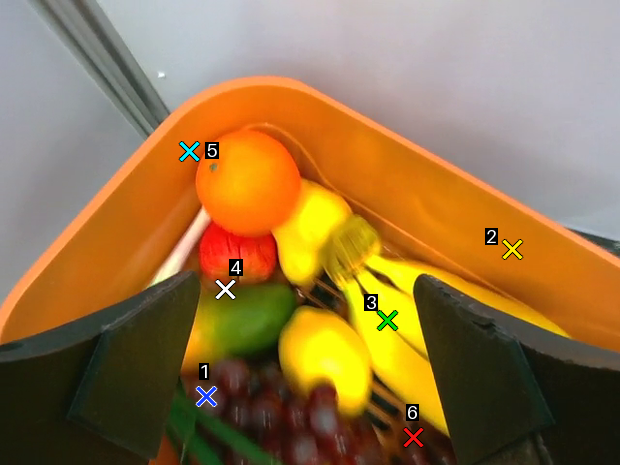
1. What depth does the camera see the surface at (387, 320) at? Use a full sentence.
In this image, the depth of the surface at (387, 320) is roughly 31 centimetres.
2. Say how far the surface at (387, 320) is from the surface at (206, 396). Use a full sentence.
The distance of the surface at (387, 320) from the surface at (206, 396) is about 15 centimetres.
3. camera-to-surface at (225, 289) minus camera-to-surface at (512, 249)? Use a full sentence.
Compared with the surface at (512, 249), the surface at (225, 289) is farther from the lens by 5 centimetres.
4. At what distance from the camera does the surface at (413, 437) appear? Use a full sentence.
The surface at (413, 437) has a depth from the camera of 28 centimetres.
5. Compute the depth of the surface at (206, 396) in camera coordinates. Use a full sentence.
Relative to the camera, the surface at (206, 396) sits at a depth of 25 centimetres.
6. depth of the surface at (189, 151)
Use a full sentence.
The depth at the surface at (189, 151) is 27 centimetres.
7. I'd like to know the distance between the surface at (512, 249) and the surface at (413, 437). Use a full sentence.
distance from the surface at (512, 249) to the surface at (413, 437) is roughly 16 centimetres
